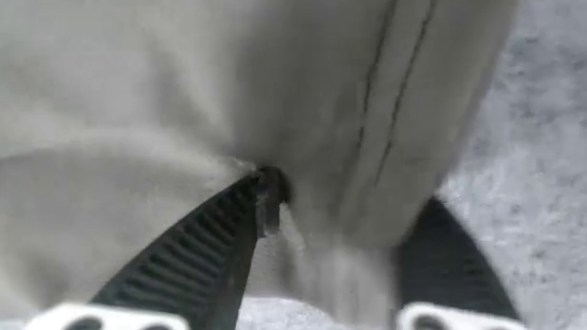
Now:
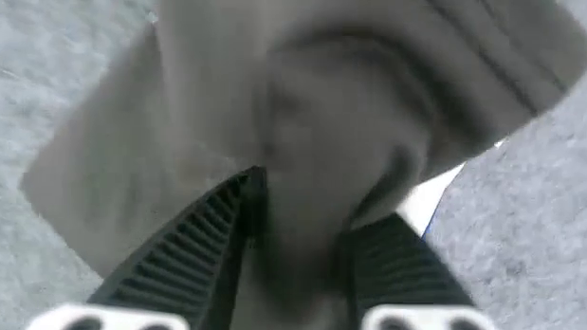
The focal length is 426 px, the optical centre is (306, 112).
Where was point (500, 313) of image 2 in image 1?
out of view
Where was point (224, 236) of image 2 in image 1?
on the gripper
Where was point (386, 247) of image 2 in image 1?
on the gripper
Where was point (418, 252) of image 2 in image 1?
on the gripper
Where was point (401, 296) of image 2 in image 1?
on the gripper
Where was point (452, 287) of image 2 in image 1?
on the gripper
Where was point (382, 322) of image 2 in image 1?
on the gripper
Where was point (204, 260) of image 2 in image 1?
on the gripper
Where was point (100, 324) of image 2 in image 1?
on the gripper
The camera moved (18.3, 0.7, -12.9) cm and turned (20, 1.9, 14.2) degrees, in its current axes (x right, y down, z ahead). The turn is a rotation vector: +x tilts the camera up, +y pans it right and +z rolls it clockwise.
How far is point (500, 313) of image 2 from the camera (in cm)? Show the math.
Same point in image 1: out of view, so can't triangulate
Depth by eye: about 28.5 cm
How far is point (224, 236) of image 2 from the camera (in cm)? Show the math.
Same point in image 1: it moves with the camera, so can't triangulate
Depth by eye: about 9.9 cm
